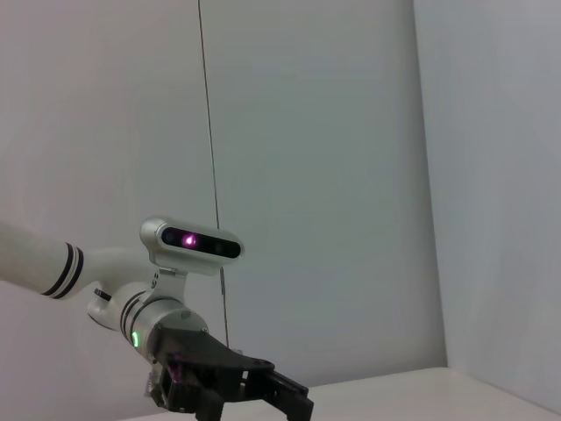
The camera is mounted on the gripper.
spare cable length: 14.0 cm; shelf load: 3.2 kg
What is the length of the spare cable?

The spare cable is 14.0 cm long.

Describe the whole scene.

A pale robot arm with black bands reaches in from the left, carrying a rounded camera-like device and a dark gripper. Behind it are plain, pale walls with a thin dark seam, and a light flat surface lies below.

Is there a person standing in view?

No, nobody is visible.

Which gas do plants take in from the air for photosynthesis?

Plants take in carbon dioxide for photosynthesis.

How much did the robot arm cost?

I can't tell the robot arm's price from a photo.

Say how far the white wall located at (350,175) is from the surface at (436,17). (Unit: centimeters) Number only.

24.6

